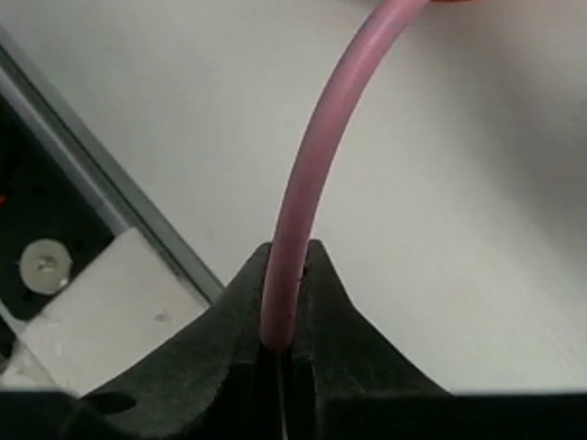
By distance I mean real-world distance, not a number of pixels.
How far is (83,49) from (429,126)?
19.6cm

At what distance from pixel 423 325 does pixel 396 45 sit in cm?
13.8

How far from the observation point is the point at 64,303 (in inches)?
16.32

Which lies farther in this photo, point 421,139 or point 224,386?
point 421,139

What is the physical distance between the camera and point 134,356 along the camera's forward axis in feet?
1.322

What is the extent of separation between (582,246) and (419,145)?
0.291ft

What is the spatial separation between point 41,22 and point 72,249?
0.131m

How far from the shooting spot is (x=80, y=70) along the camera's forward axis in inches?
16.58

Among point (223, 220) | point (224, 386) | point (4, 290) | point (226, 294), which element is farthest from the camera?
point (4, 290)

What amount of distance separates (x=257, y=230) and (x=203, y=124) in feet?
0.208

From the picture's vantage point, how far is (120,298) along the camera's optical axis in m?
0.407

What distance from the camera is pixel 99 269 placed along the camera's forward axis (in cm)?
41.1

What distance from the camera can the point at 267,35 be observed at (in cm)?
39.3

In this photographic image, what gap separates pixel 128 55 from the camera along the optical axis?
414 mm

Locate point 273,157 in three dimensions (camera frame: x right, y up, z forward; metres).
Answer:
(-0.010, 0.032, 0.390)

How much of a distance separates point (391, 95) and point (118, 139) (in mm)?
149

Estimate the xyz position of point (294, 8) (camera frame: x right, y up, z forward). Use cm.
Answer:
(0.0, 11.0, 39.0)

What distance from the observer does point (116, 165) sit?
1.355 ft

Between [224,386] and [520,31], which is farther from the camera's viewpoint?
[520,31]

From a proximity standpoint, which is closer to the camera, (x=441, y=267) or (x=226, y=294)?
(x=226, y=294)

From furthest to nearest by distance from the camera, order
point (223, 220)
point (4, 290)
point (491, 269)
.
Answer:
point (4, 290)
point (223, 220)
point (491, 269)

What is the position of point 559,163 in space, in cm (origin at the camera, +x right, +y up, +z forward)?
(12.4, 2.7, 35.3)

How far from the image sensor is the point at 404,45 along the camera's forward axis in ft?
1.228
